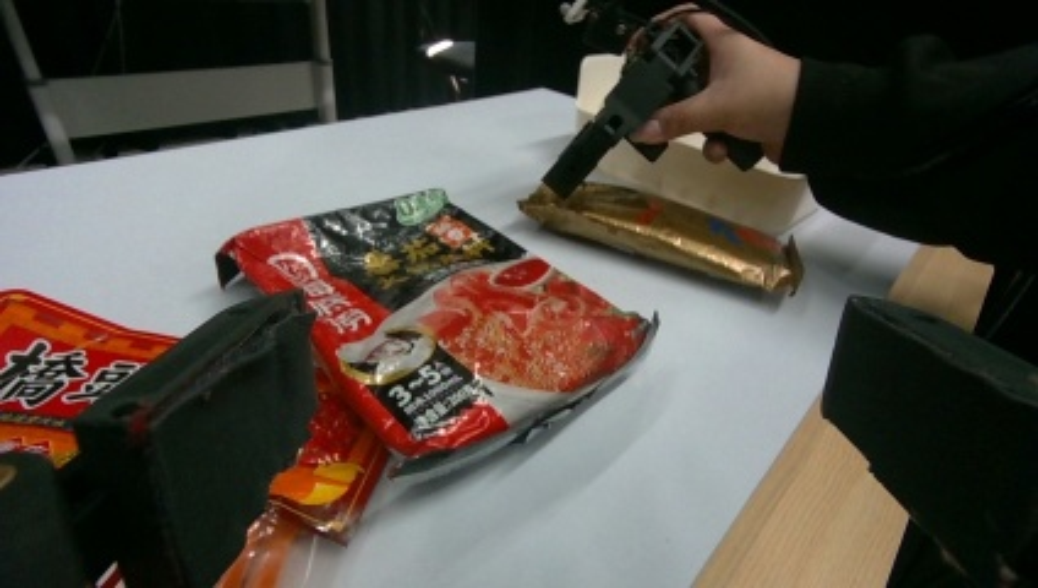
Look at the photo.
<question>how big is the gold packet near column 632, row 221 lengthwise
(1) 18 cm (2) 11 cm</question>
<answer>(1)</answer>
